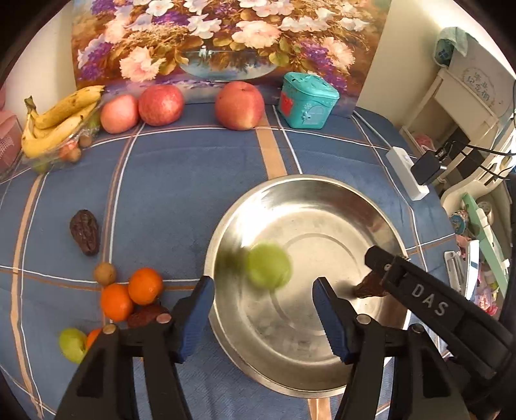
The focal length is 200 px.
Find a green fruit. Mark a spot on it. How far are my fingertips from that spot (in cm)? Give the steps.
Where the fingertips would meet: pixel (260, 278), depth: about 13.1 cm
Green fruit: pixel (269, 267), depth: about 16.3 cm
Ahead = object depth - fingertip depth = 16.3 - 13.1 = 3.2 cm
Right of the fingertips: about 0.7 cm
Down from the fingertips: about -0.1 cm
Straight-line distance = sqrt(ahead^2 + right^2 + down^2) = sqrt(3.2^2 + 0.7^2 + (-0.1)^2) = 3.3 cm
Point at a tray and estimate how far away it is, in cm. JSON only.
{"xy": [326, 225], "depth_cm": 23.0}
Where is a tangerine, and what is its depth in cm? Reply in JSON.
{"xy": [145, 283], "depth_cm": 14.3}
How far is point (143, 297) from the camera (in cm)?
14.0
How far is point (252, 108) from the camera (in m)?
0.243
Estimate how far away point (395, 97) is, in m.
0.374
